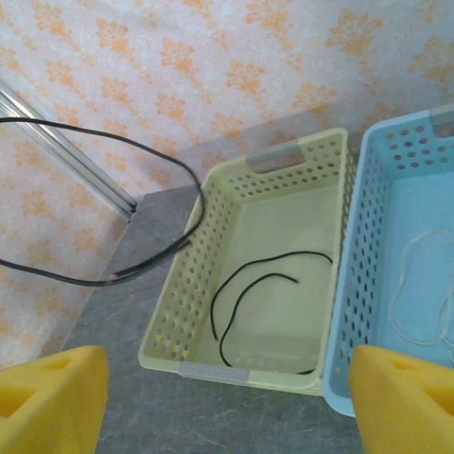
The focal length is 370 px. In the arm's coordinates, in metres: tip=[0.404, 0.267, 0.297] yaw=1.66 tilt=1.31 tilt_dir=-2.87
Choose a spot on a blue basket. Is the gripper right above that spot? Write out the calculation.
Blue basket: at (437, 169)
Spot straight below the gripper: below the image
Offset right in the image ≈ 0.110 m
Offset up in the image ≈ 0.294 m
Image right, in the arm's axes = (cos(yaw), sin(yaw)) = (cos(1.66), sin(1.66)) = (-0.089, 0.996)
Image up, in the arm's axes = (-sin(yaw), cos(yaw)) = (-0.996, -0.089)
Move = offset right · image right + offset up · image up = 0.110 · (-0.089, 0.996) + 0.294 · (-0.996, -0.089) = (-0.303, 0.083) m
New position = tip + move = (0.404, 0.267) + (-0.303, 0.083) = (0.101, 0.350) m
Distance to move = √((-0.303)² + 0.083²) = 0.314 m
Lined up (within 0.02 m)? 0.314 ≥ 0.02, so no
